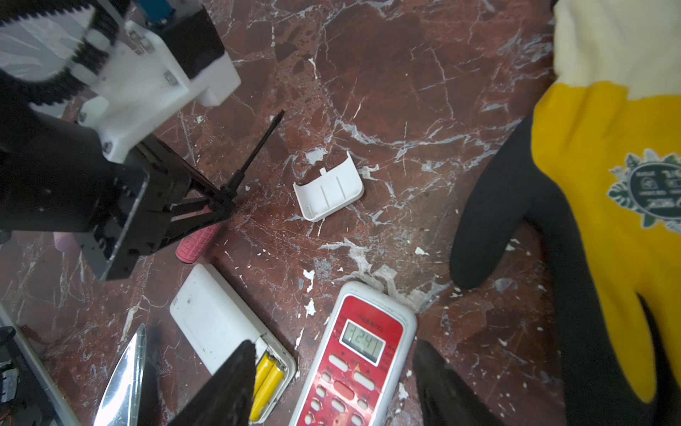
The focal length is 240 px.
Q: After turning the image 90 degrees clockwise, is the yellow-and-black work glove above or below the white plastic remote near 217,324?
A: below
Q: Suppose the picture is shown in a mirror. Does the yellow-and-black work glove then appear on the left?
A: yes
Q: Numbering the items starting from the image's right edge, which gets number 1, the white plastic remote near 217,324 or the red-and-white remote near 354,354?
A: the red-and-white remote
